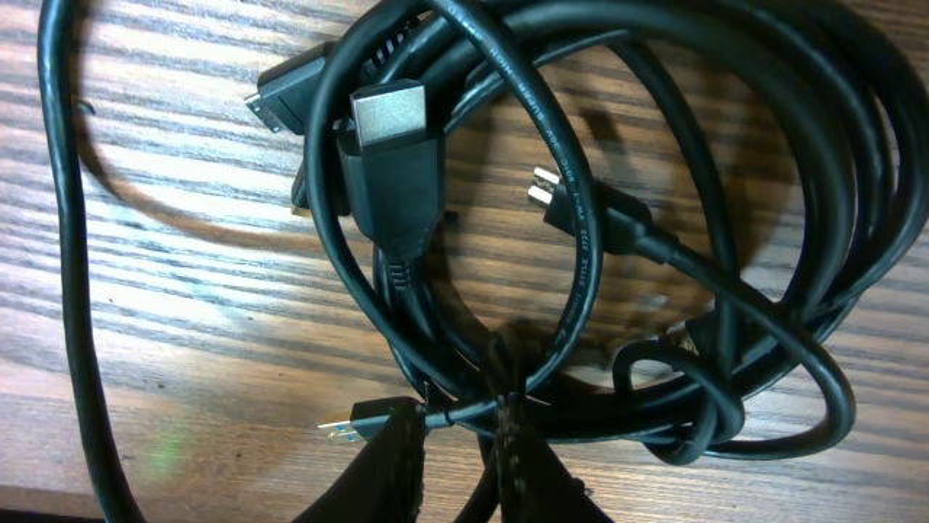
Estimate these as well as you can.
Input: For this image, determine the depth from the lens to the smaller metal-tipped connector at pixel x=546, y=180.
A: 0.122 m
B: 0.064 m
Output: A
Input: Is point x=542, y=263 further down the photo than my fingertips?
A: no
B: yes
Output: A
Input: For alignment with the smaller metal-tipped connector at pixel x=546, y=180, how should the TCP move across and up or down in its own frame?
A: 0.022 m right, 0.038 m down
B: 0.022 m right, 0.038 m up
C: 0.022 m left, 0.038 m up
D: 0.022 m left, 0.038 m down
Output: B
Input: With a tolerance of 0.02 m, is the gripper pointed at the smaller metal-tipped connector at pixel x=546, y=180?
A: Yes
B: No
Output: B
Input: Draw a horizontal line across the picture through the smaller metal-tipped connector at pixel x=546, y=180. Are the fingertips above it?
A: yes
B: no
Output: B
